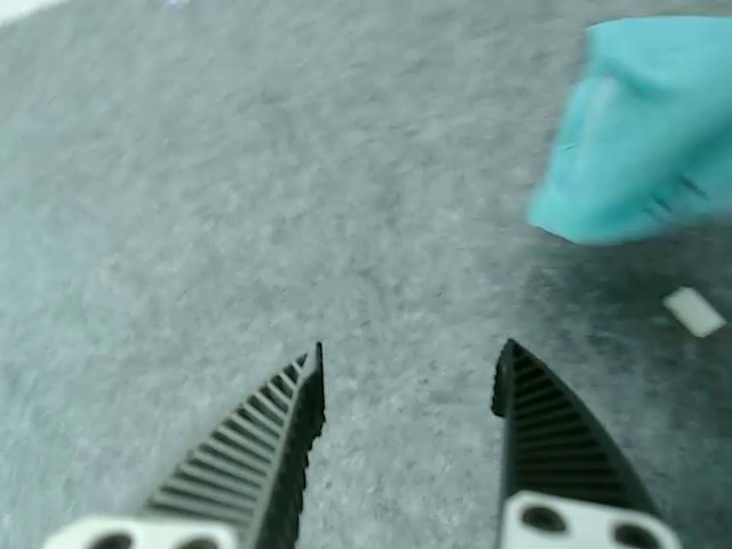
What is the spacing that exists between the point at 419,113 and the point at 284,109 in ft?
0.30

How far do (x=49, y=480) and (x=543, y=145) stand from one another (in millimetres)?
347

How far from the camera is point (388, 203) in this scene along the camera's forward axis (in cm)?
28.7

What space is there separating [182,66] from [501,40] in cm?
22.5

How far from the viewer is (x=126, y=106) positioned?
38.4 centimetres

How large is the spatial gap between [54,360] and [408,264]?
0.24 meters

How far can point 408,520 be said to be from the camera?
23.9cm

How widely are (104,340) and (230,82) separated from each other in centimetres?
19.0

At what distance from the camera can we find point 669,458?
0.21 metres

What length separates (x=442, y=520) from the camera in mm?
233

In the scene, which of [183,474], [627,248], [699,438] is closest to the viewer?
[183,474]

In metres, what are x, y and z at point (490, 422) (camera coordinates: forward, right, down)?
(0.238, 0.059, 0.068)

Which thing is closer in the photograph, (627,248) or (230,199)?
(627,248)

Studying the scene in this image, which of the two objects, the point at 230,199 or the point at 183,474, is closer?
the point at 183,474

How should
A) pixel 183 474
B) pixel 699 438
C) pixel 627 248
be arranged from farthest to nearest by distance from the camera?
pixel 627 248, pixel 699 438, pixel 183 474

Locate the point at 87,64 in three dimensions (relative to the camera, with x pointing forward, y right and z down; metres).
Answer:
(0.414, -0.220, -0.169)

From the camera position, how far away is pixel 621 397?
8.76 inches

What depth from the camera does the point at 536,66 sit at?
0.28 meters

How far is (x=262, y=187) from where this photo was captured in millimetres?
321

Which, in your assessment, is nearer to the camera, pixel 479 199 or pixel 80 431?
pixel 479 199

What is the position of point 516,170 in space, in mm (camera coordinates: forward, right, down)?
(266, 79, -54)

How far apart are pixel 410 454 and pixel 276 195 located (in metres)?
0.17

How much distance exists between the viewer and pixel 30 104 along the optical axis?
1.397ft
